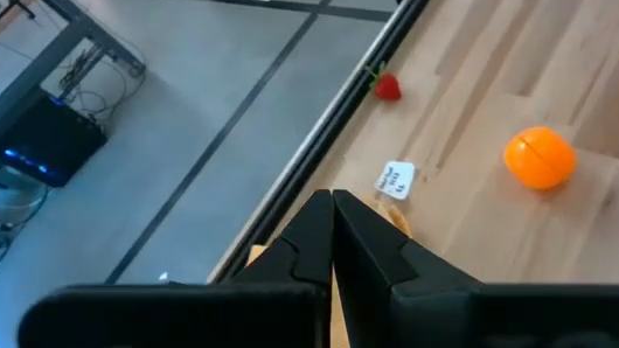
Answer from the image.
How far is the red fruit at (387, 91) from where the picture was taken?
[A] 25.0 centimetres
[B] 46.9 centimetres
B
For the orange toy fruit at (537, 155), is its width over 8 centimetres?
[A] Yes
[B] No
B
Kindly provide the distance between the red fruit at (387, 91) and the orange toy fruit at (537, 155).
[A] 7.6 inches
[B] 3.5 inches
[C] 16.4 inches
A
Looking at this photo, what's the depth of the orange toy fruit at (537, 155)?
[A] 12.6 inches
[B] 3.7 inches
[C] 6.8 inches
A
